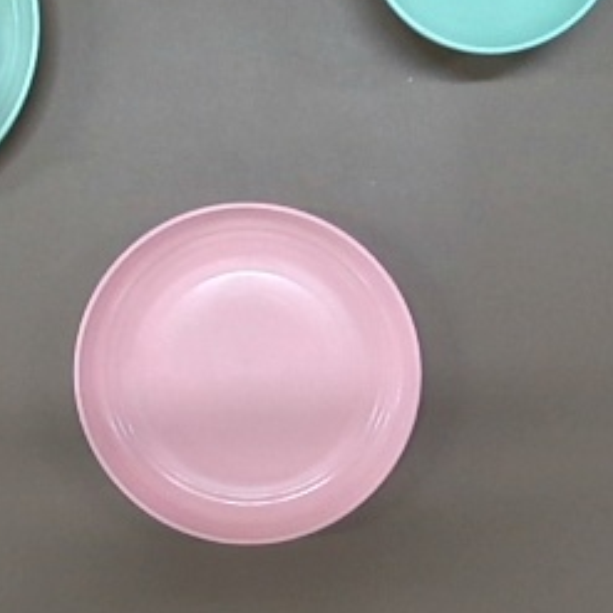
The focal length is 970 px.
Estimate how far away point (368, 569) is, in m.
0.592
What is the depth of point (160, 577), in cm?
59.6
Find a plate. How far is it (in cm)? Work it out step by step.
Pixel: (249, 371)
Edges: (75, 373), (420, 373)
Size in pixels = 420 - 75 = 345 px
Real size ~ 19.9 cm
Depth = focal length * real size / size in pixels = 970 * 19.9 / 345 = 56.0 cm
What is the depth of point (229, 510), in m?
0.574
